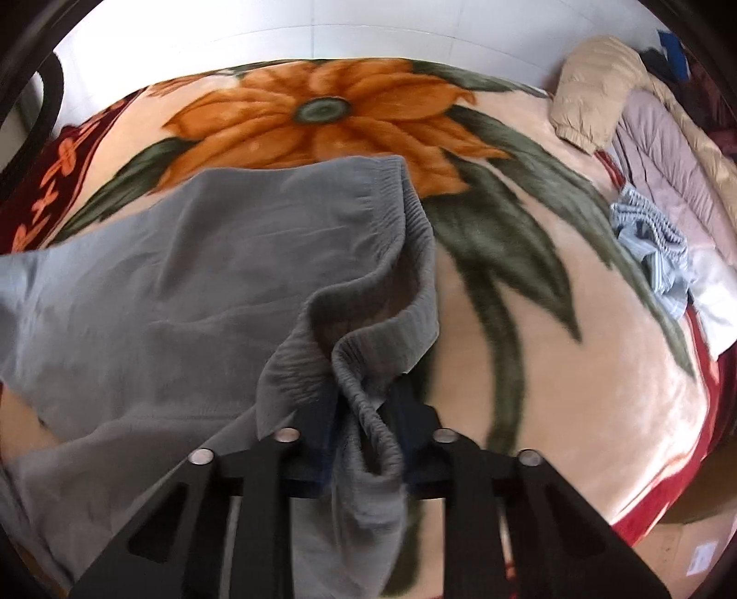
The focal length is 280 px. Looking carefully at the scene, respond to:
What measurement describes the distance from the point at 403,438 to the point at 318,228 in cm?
14.8

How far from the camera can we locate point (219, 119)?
12.12 inches

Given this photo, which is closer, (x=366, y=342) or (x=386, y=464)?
(x=386, y=464)

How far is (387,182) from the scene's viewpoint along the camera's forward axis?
185 mm

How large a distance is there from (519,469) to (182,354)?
0.548 ft

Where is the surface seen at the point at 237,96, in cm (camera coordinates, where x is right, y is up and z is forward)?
(-21.0, 34.1, 32.1)

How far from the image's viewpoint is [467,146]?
0.301 m

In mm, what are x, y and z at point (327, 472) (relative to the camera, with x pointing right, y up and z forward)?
(-11, -43, 66)

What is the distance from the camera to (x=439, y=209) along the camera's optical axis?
0.736 ft

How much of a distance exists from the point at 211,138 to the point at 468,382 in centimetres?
41.2

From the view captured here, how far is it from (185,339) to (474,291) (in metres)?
0.183

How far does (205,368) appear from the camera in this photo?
0.135 metres

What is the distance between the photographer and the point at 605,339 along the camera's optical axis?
17.2 centimetres

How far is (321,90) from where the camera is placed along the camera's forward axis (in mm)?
333

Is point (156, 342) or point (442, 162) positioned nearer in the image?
point (156, 342)

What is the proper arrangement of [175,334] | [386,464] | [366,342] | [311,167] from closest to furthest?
[386,464] < [366,342] < [175,334] < [311,167]

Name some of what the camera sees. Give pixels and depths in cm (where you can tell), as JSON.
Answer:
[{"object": "white wall", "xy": [322, 27]}, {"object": "bunched elastic waistband", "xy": [368, 414], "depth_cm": 9.1}]

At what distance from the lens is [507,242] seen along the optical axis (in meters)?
0.208
